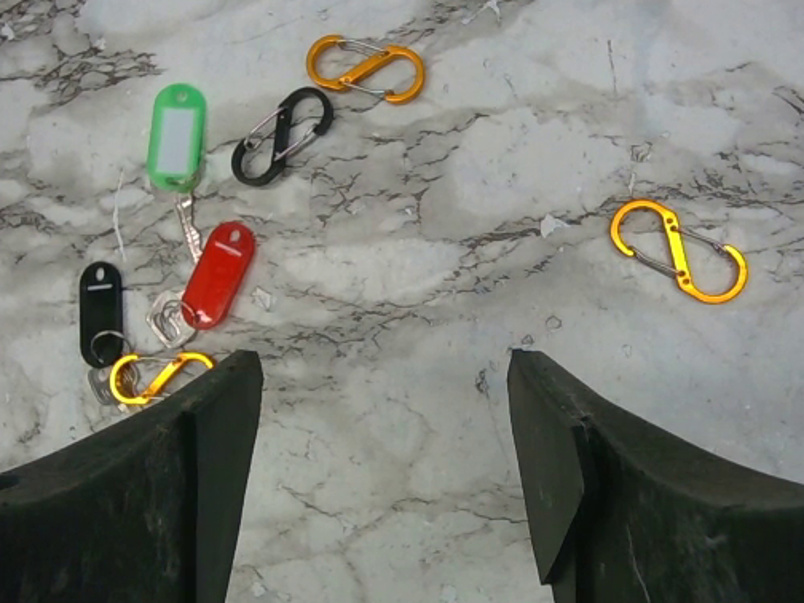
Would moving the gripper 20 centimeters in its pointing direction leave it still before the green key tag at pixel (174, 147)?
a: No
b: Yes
a

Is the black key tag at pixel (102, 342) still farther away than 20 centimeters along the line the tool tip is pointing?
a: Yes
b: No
b

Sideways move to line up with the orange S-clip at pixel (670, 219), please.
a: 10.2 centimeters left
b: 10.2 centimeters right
b

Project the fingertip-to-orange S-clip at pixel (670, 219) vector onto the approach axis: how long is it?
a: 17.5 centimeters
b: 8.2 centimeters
b

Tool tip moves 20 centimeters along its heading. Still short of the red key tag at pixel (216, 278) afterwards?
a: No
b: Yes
a

